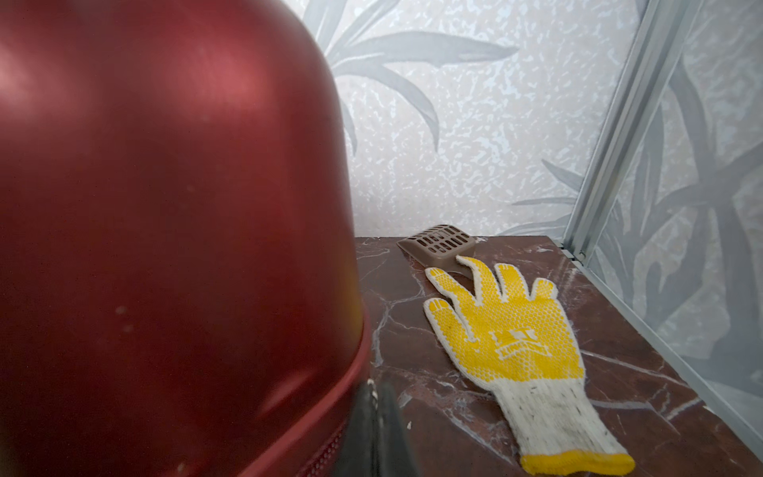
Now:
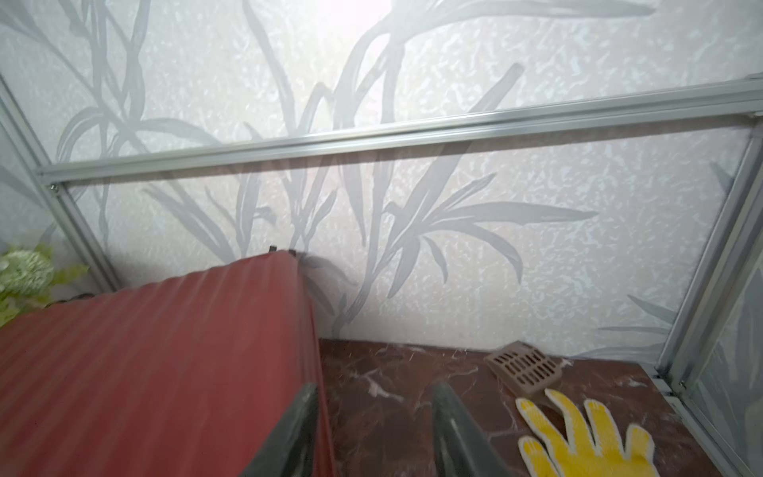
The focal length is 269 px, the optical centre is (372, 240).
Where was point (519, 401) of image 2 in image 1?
[428, 269]
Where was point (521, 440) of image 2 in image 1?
[427, 301]
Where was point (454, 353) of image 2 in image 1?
[365, 240]
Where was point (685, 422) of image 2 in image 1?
[584, 274]
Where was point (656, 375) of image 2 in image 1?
[561, 246]
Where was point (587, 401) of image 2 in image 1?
[497, 264]
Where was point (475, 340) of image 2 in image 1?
[390, 230]
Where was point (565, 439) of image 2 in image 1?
[473, 294]
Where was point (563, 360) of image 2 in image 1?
[478, 238]
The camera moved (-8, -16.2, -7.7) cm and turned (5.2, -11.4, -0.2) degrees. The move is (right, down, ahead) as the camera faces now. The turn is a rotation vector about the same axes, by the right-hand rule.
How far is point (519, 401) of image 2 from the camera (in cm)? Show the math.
Same point in image 1: (428, 269)
Lens distortion: small, but non-square pixels can throw off triangulation
Depth ≈ 41.2 cm
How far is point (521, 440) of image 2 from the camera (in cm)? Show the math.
Same point in image 1: (427, 301)
Lens distortion: small, but non-square pixels can throw off triangulation
Depth ≈ 37.0 cm
